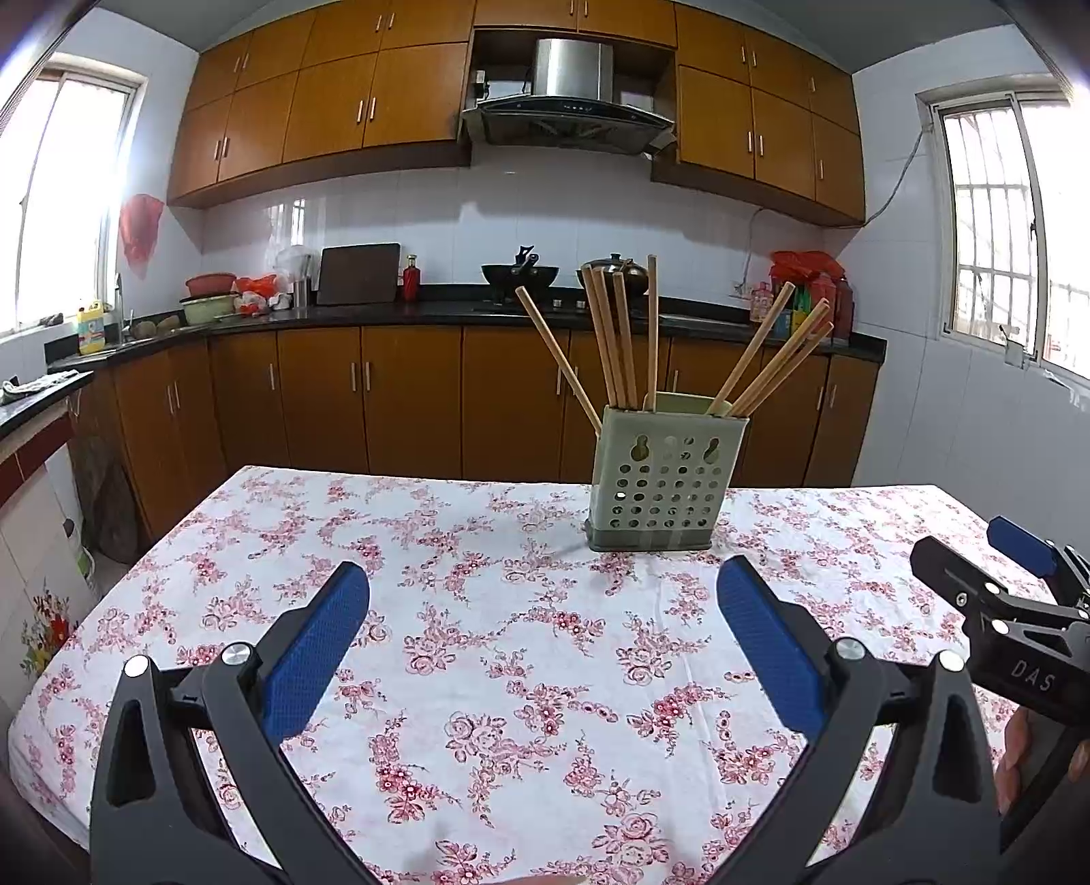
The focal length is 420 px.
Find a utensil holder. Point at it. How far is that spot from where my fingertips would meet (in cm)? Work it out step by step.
Where the fingertips would meet: pixel (543, 552), depth ≈ 13.1 cm
Utensil holder: pixel (664, 465), depth ≈ 35.7 cm
Ahead = object depth - fingertip depth = 35.7 - 13.1 = 22.6 cm
Right of the fingertips ≈ 10.6 cm
Down from the fingertips ≈ -1.5 cm
Straight-line distance = sqrt(ahead^2 + right^2 + down^2) = sqrt(22.6^2 + 10.6^2 + (-1.5)^2) = 25.0 cm
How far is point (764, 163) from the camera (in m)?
1.383
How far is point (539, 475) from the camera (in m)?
1.622
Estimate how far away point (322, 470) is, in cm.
154.7
